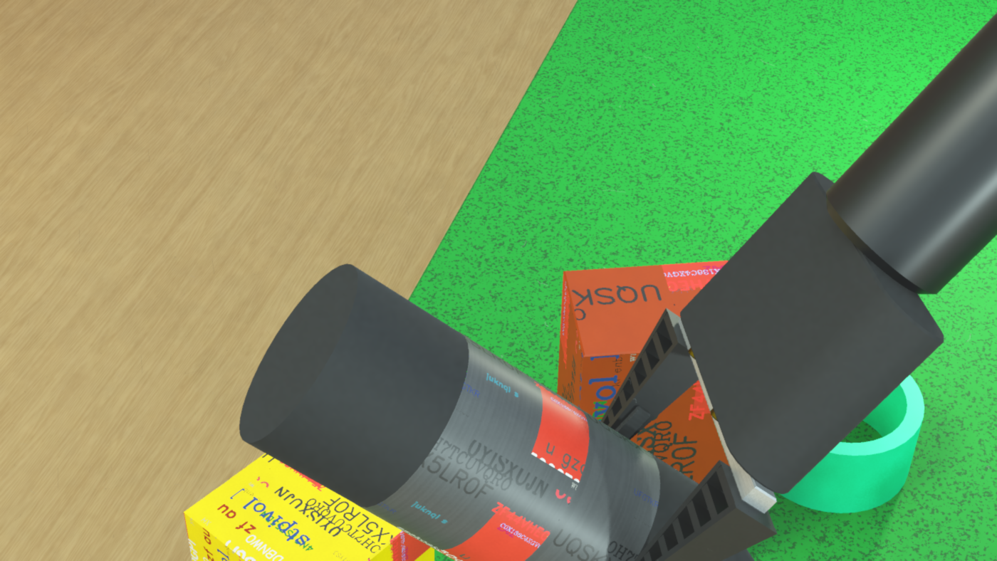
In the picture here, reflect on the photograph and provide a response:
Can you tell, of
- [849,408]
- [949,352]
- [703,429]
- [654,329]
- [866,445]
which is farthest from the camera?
[949,352]

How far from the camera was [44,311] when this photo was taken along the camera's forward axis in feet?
6.888

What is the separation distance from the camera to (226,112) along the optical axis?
2476 millimetres

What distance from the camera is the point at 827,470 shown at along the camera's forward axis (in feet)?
2.848

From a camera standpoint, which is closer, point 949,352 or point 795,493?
point 795,493

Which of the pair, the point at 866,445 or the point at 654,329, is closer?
the point at 654,329

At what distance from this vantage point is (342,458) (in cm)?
43.2

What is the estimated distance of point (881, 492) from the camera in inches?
34.82

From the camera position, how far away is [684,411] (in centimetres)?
77.5

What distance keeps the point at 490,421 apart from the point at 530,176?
0.704 m

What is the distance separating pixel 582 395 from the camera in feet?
2.490

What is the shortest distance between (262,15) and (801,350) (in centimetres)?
238.9

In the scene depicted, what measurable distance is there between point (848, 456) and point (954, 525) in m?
0.082

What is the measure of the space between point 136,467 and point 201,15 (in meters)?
1.085

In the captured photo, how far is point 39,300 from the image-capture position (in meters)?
2.118

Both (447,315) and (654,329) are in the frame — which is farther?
(447,315)

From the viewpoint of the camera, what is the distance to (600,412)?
0.768 m

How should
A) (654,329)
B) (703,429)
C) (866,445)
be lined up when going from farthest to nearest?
1. (866,445)
2. (703,429)
3. (654,329)

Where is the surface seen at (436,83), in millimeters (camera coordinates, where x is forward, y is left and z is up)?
(2550, 103, 327)

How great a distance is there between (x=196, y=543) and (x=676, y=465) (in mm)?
278

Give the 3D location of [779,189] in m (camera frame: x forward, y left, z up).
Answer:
(1.129, -0.206, 0.067)

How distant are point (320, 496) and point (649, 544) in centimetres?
20.7

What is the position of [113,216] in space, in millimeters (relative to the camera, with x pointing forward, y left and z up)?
(2263, 567, 94)
